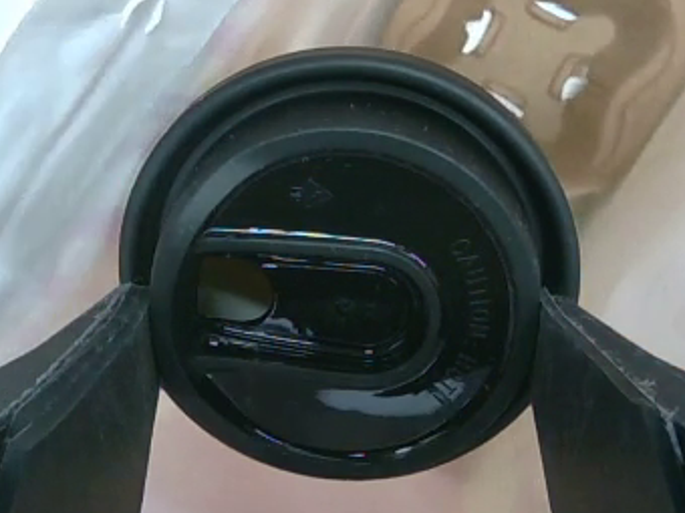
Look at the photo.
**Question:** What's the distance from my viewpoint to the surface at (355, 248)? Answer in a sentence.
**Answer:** The range from the camera to the surface at (355, 248) is 135 millimetres.

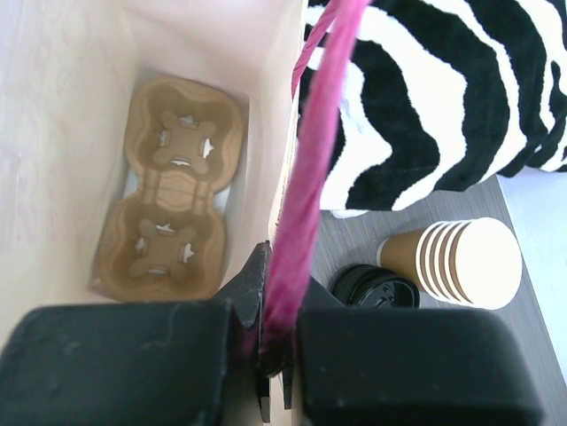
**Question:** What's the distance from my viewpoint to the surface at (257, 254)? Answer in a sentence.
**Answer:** The range from the camera to the surface at (257, 254) is 129 millimetres.

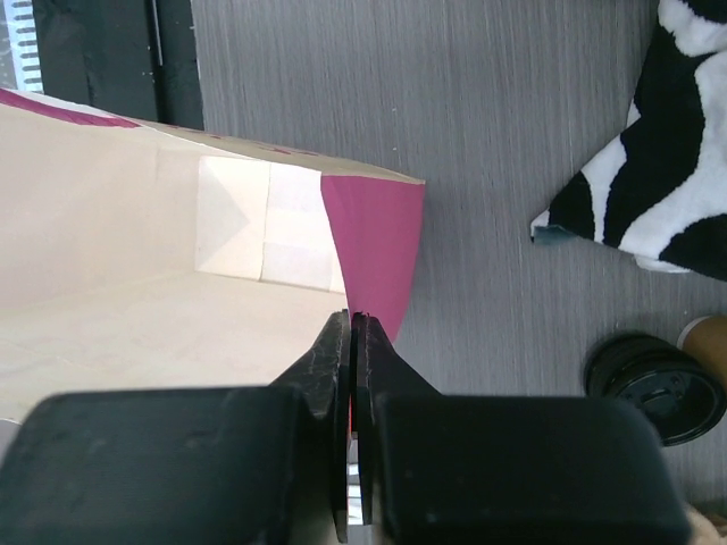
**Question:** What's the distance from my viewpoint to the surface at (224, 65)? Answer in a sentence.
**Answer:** The range from the camera to the surface at (224, 65) is 399 millimetres.

